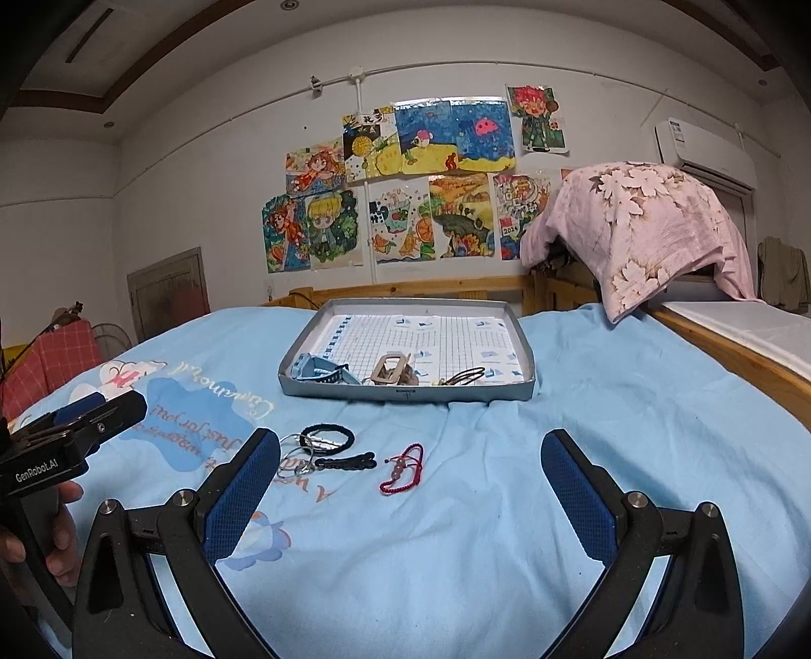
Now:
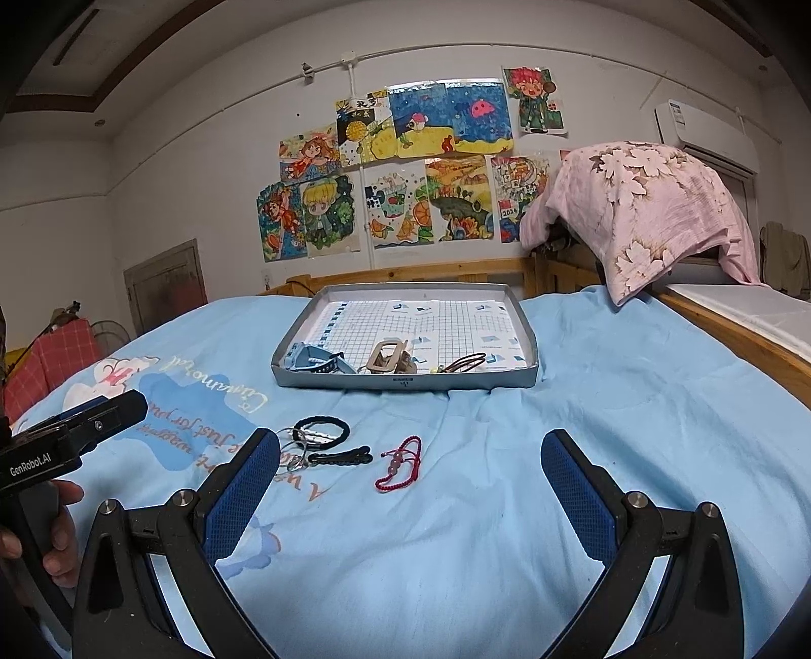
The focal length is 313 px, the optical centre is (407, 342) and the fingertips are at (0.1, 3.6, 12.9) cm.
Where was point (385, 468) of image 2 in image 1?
[388, 473]
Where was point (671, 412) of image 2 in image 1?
[661, 424]
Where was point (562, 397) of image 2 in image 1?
[557, 410]
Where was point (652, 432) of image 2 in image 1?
[642, 442]
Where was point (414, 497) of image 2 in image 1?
[416, 500]
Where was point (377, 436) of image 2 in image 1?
[381, 443]
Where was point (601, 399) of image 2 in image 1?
[595, 412]
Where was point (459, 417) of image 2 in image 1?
[459, 427]
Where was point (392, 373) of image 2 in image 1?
[395, 385]
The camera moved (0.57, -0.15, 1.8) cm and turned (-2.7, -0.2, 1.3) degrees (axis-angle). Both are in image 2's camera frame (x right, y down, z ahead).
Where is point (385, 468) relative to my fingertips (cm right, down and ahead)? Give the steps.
Same point in image 1: (388, 473)
Lens distortion: too large to triangulate
Estimated depth ≈ 24.6 cm
Right of the camera ≈ -1.9 cm
Down from the camera ≈ 10.5 cm
Offset = (right, down, depth) - fingertips = (-1.9, 10.5, 24.6) - (0.1, 3.6, 12.9) = (-2.0, 6.9, 11.7) cm
Between the fingers? no
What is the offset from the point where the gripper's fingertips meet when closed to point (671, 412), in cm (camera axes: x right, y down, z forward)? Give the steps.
Same point in image 1: (661, 424)
Lens distortion: too large to triangulate
Estimated depth ≈ 18.2 cm
Right of the camera ≈ 21.6 cm
Down from the camera ≈ 5.8 cm
Offset = (right, down, depth) - fingertips = (21.6, 5.8, 18.2) - (0.1, 3.6, 12.9) = (21.5, 2.2, 5.3) cm
Between the fingers? no
